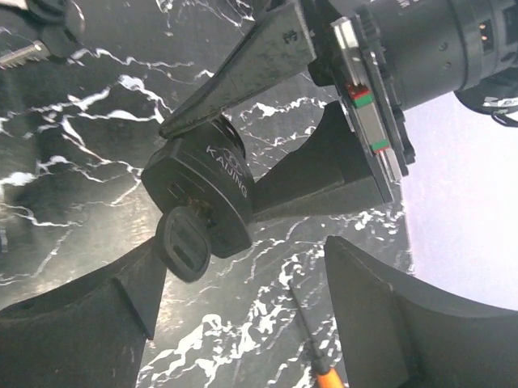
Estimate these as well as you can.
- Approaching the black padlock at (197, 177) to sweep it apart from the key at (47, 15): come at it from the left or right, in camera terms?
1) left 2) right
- 1) left
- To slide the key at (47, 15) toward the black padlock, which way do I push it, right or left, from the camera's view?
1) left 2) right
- 2) right
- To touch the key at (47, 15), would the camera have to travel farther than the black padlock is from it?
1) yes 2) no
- 1) yes
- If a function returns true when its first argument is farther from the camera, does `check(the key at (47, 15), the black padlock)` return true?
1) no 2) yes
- 2) yes
